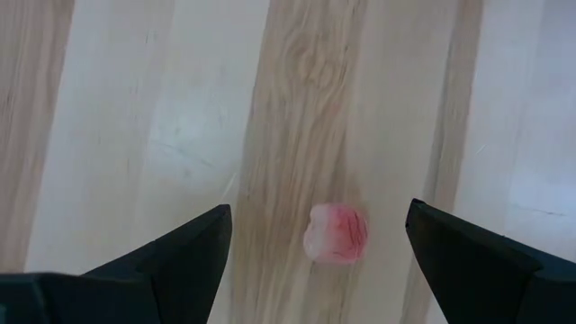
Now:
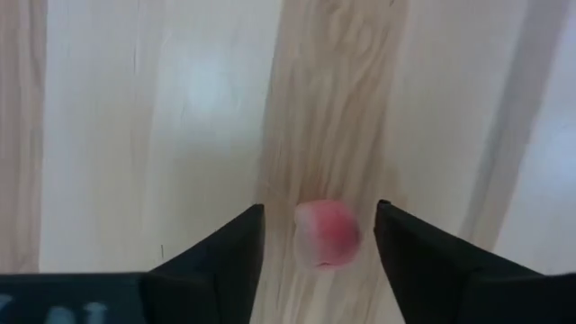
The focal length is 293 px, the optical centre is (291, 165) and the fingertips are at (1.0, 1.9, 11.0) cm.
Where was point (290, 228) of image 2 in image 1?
[267, 232]
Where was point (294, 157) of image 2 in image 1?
[271, 167]
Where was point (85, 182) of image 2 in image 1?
[80, 188]
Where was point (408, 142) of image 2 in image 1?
[366, 157]
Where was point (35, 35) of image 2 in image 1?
[54, 59]
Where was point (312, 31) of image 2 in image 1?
[285, 68]
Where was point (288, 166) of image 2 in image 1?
[265, 175]
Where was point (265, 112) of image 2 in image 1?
[247, 130]
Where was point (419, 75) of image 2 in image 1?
[372, 104]
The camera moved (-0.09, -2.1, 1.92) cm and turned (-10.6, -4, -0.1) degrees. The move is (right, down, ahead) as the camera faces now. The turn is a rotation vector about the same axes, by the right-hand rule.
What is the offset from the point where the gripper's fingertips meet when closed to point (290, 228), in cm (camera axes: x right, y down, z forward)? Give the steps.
In image 1: (267, 232)
Lens distortion: small
Corrected for the turn = (267, 232) rotated by (10.6, 4, 0.1) degrees = (288, 177)
Parallax in y = 177 - 228 = -51 px
Pixels from centre = 177 - 165 = 12 px
Depth = (focal length * move down - pixels from centre * move ahead) / parallax = (293 * (-2.1) - 12 * 1.92) / (-51) = (-615.3 - 23.04) / (-51) = -638.34 / (-51) = 12.5 cm
Right of the camera = (x - centre x) * depth / focal length = (290 - 291) * 12.5 / 293 = 0.0 cm
Down from the camera = (y - centre y) * depth / focal length = (228 - 165) * 12.5 / 293 = 2.7 cm
Offset = (right, down, depth) - fingertips = (0.0, 2.7, 12.5) - (1.0, 1.9, 11.0) = (-1.0, 0.8, 1.5) cm
If I closed now, would that point be between the fingertips? maybe
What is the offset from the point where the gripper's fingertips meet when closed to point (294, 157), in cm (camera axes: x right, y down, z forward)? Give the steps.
In image 1: (271, 167)
Lens distortion: small
Corrected for the turn = (271, 167) rotated by (10.6, 4, 0.1) degrees = (291, 112)
Parallax in y = 112 - 157 = -45 px
Pixels from centre = 112 - 165 = -53 px
Depth = (focal length * move down - pixels from centre * move ahead) / parallax = (293 * (-2.1) - (-53) * 1.92) / (-45) = (-615.3 - (-101.76)) / (-45) = -513.54 / (-45) = 11.4 cm
Right of the camera = (x - centre x) * depth / focal length = (294 - 291) * 11.4 / 293 = 0.1 cm
Down from the camera = (y - centre y) * depth / focal length = (157 - 165) * 11.4 / 293 = -0.3 cm
Offset = (right, down, depth) - fingertips = (0.1, -0.3, 11.4) - (1.0, 1.9, 11.0) = (-0.9, -2.2, 0.4) cm
If I closed now, would that point be between the fingertips? no
